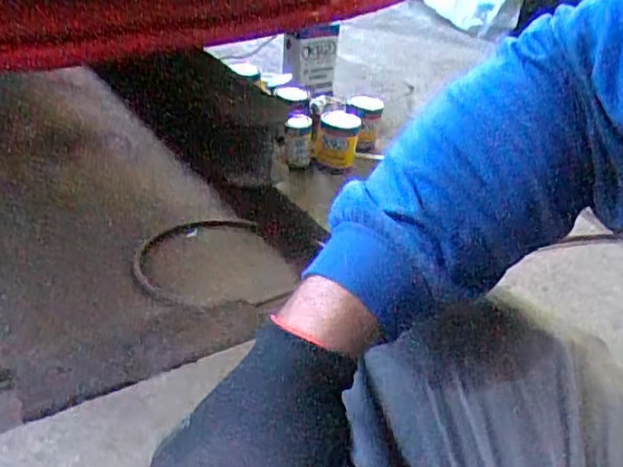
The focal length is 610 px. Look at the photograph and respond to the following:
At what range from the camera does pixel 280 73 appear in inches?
69.35

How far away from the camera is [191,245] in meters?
1.528

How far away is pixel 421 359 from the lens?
41.0 centimetres

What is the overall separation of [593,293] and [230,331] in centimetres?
73.7

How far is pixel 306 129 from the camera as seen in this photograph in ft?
5.008

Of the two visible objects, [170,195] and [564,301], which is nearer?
[564,301]

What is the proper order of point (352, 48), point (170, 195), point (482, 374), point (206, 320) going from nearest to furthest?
point (482, 374) → point (206, 320) → point (170, 195) → point (352, 48)

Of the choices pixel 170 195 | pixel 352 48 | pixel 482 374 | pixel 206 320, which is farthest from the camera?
pixel 352 48

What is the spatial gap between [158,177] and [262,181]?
0.287m

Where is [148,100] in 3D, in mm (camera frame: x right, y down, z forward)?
(-364, -297, 1347)

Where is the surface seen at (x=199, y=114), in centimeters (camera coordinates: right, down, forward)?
(-25.3, -26.9, 136.7)

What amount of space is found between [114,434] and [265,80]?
3.894ft

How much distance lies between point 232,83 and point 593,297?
2.854 ft

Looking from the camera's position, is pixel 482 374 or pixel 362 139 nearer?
pixel 482 374

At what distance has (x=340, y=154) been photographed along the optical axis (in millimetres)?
1634

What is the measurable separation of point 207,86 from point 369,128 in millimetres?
553

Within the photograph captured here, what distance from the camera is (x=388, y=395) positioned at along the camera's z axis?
16.58 inches

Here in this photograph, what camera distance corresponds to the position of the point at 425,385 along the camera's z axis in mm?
413

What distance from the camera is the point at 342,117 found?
1.579m

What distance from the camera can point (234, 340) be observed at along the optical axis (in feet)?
3.764

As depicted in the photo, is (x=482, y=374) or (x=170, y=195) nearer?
(x=482, y=374)

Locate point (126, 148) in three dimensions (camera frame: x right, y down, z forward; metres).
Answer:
(-0.521, -0.238, 1.702)

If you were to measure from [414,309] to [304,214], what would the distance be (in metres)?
1.174
